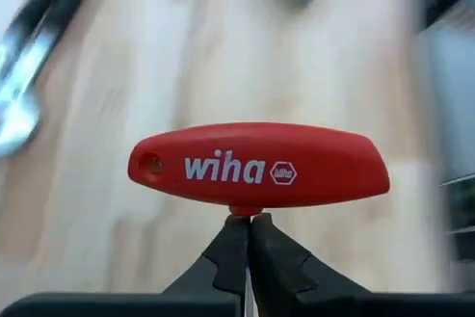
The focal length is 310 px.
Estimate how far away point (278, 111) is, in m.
0.27
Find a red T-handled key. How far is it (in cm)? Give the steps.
Location: (250, 167)
Opposite edges: (128, 169), (385, 169)
Apparent span = 385 - 128 = 257 px
Actual span ≈ 7.5 cm
Distance = focal length * actual span / apparent span = 310 * 7.5 / 257 = 9.0 cm
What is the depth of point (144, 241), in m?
0.22
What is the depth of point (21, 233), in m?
0.20
